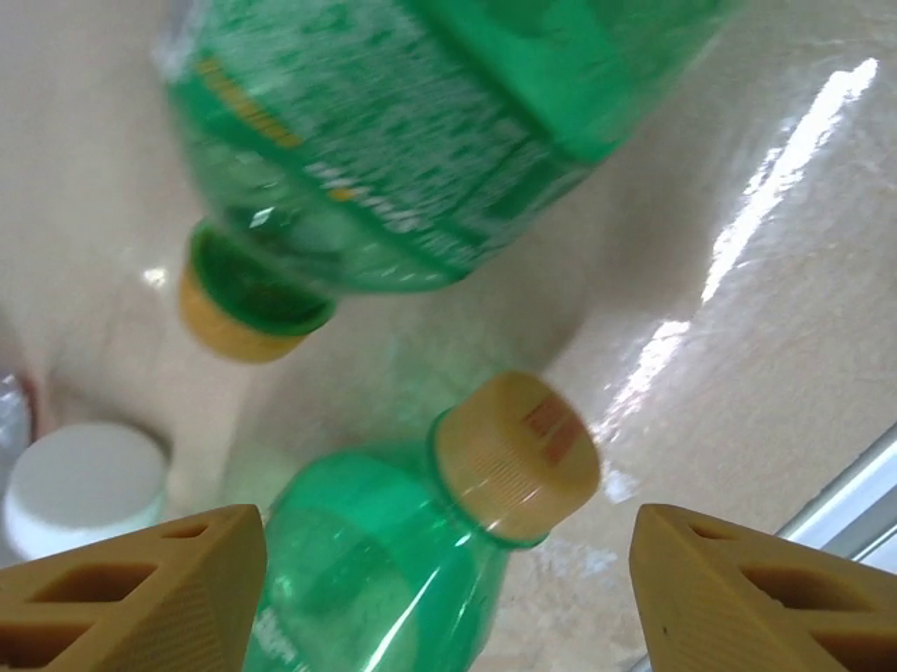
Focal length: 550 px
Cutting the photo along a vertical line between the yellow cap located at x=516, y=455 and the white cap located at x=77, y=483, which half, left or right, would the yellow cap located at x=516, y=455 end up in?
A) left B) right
B
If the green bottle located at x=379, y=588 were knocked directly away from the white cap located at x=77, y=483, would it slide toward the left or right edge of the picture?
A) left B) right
B
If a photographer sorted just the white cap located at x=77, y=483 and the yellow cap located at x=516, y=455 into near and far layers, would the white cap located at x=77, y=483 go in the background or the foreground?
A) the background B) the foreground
A
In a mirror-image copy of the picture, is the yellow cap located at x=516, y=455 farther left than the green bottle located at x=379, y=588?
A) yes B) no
A
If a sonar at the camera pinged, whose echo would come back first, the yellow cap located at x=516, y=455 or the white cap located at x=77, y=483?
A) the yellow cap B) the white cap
A
